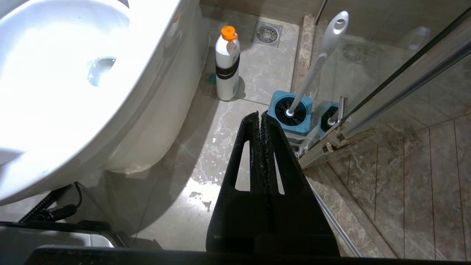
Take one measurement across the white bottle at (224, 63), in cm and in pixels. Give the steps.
Real size ≈ 6.0 cm
Edge pixels: (215, 63), (239, 63)
Size in pixels = 239 - 215 = 24 px
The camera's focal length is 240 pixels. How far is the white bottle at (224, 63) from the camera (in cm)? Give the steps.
Distance from the camera = focal length * real size / size in pixels = 240 * 6.0 / 24 = 60.0 cm
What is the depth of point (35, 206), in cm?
60.0
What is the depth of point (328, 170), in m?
0.655
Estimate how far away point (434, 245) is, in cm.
62.2
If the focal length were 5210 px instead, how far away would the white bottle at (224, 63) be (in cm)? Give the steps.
Distance from the camera = focal length * real size / size in pixels = 5210 * 6.0 / 24 = 1302.5 cm
